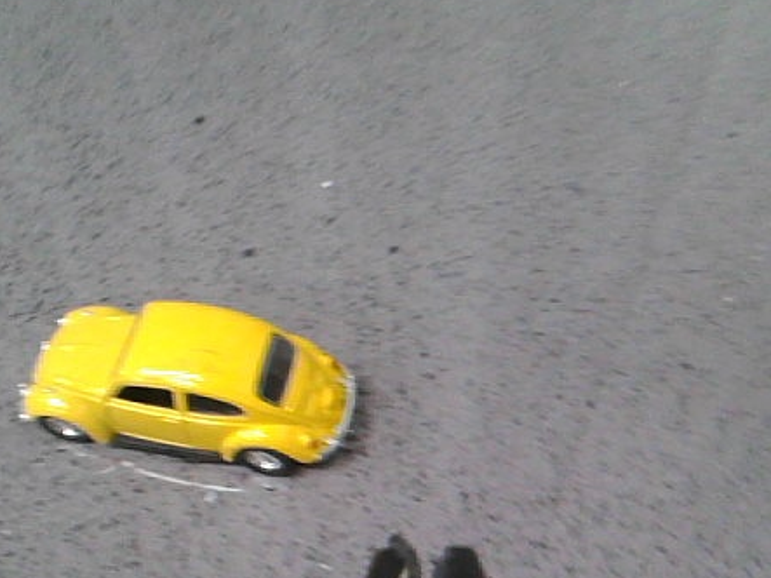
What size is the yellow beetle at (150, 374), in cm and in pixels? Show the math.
Real span ≈ 10.7 cm
Edges: (39, 355), (353, 409)
Span in pixels = √((353 - 39)² + (409 - 355)²) = 319 px
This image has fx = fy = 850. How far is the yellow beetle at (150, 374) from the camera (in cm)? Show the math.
Depth = focal length · real span / span in pixels = 850 · 10.7 / 319 = 28.5 cm
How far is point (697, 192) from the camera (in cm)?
38.2
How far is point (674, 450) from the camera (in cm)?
30.0
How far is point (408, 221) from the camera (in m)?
0.366
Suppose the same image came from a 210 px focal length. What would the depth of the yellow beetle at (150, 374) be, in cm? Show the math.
Depth = focal length · real span / span in pixels = 210 · 10.7 / 319 = 7.0 cm
